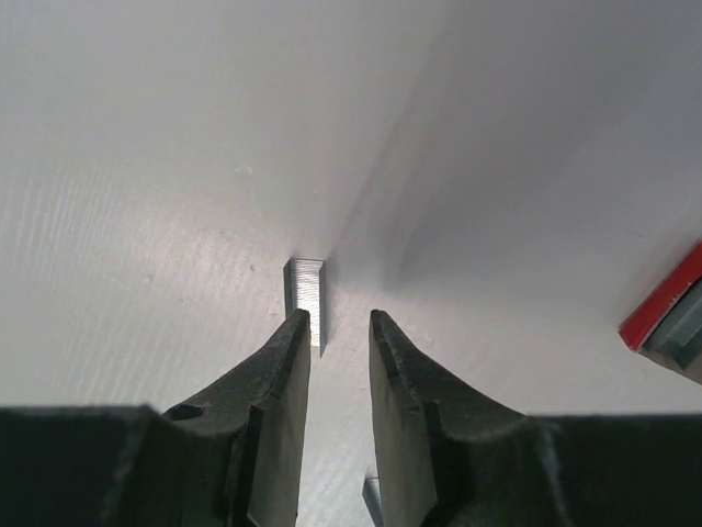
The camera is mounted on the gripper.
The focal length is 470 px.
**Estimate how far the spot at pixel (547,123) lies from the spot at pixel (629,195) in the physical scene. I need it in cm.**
3.2 cm

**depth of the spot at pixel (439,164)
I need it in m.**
0.141 m

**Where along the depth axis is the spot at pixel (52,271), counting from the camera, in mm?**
180 mm

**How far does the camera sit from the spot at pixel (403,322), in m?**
0.164 m

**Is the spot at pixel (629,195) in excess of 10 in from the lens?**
Nope

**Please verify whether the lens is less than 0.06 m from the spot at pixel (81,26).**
Nope

